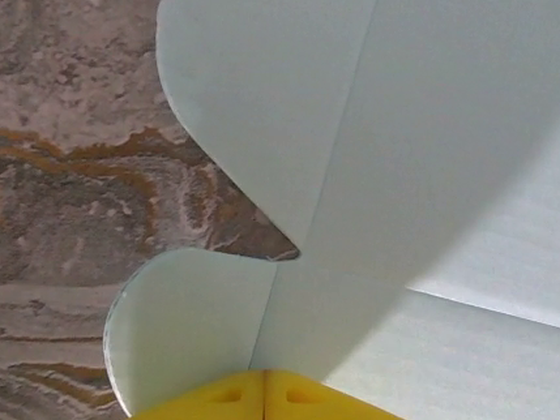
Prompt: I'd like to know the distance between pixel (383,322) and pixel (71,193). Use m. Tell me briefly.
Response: Around 0.063 metres, point to point.

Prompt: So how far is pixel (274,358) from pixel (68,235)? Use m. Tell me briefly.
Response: About 0.043 metres, straight-line.

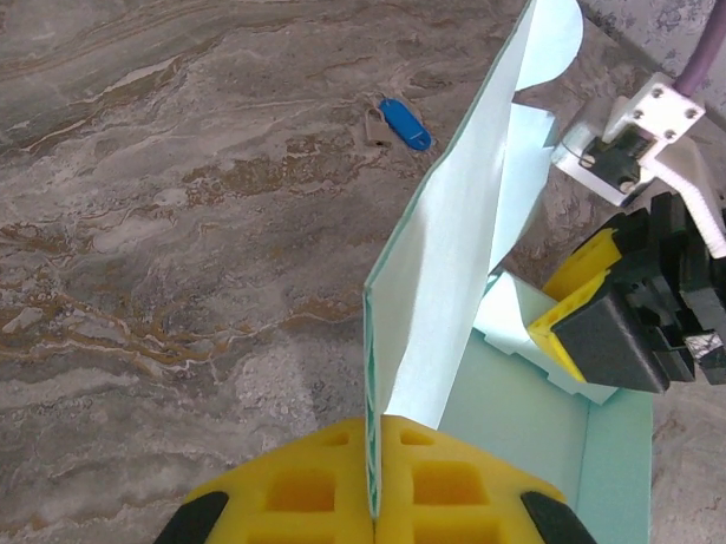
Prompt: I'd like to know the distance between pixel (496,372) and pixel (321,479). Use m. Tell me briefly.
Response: Around 0.221 metres, point to point.

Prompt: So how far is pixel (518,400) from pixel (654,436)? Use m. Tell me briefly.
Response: About 0.101 metres, straight-line.

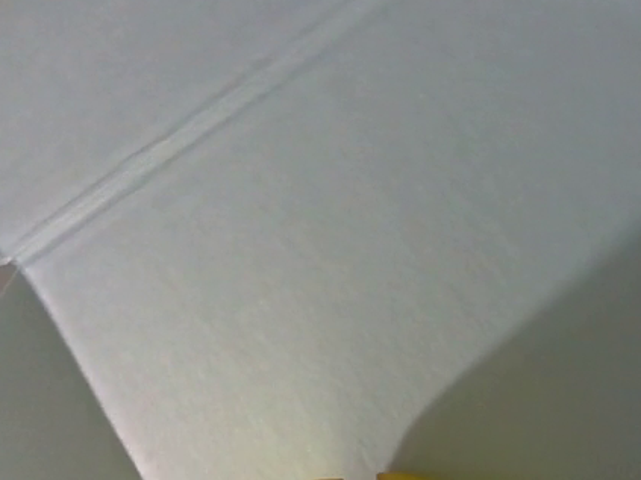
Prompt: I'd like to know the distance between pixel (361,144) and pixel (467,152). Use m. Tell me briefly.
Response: Around 0.015 metres, point to point.

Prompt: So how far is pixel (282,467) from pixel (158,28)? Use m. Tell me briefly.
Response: About 0.075 metres, straight-line.

